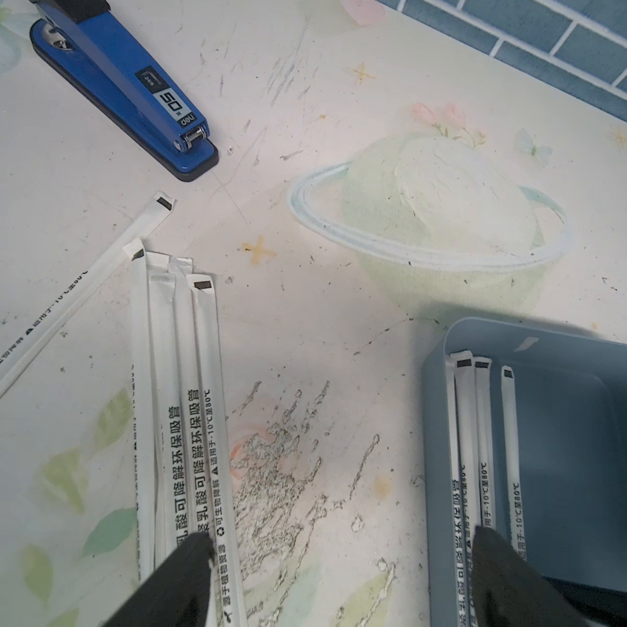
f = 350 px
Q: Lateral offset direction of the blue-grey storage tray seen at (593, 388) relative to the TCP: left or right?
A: Right.
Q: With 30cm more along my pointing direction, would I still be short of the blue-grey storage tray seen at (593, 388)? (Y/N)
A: N.
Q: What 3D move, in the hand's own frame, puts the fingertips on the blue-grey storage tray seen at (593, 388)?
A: 8.1in to the right, then 3.0in down, then 6.8in forward.
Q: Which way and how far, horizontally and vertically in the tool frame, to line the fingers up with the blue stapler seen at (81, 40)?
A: 6.4in to the left, then 5.6in up.
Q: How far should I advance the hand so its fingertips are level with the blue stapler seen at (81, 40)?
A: 8.4in.
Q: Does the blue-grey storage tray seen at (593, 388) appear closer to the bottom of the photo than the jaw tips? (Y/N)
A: N.
